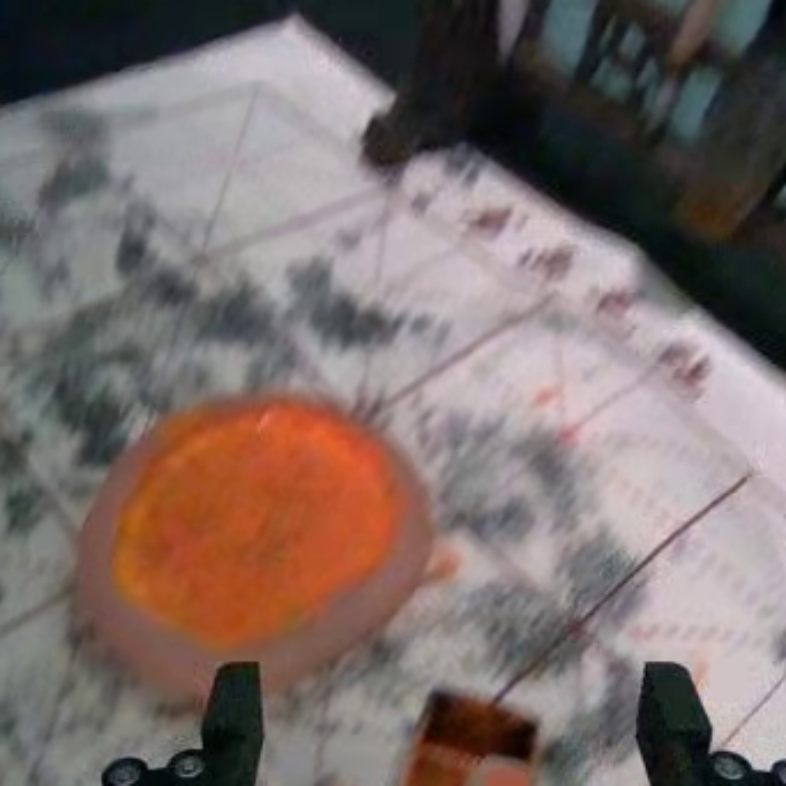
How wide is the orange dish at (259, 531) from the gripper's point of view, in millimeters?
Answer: Around 99 mm across.
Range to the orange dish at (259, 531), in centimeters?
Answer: The camera is 26 cm from the orange dish at (259, 531).
